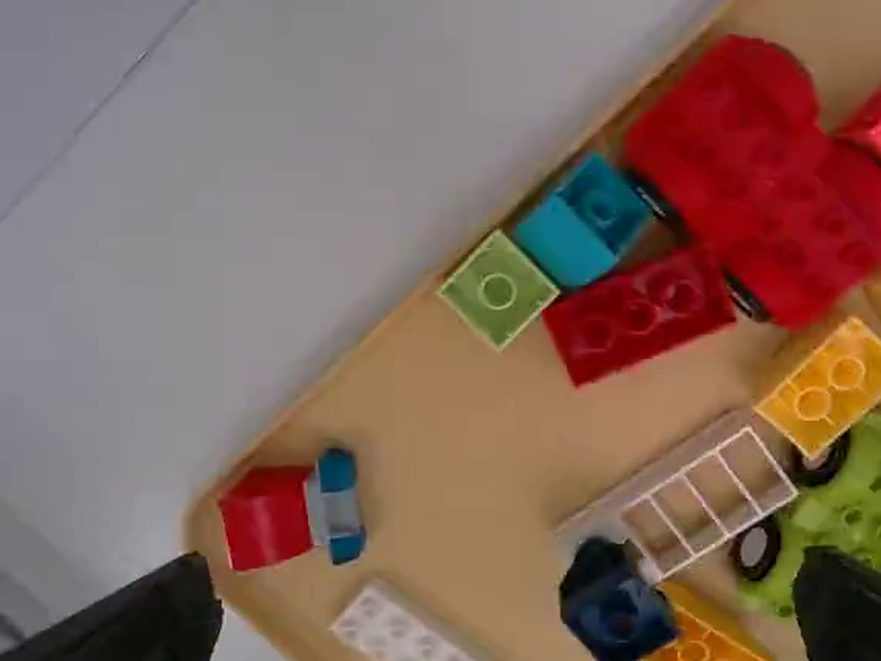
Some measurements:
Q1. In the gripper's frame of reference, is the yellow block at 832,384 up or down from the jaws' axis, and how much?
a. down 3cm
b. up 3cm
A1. a.

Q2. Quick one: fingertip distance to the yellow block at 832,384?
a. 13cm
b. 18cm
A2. b.

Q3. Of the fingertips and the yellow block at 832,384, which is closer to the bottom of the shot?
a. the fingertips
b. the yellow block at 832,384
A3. a.

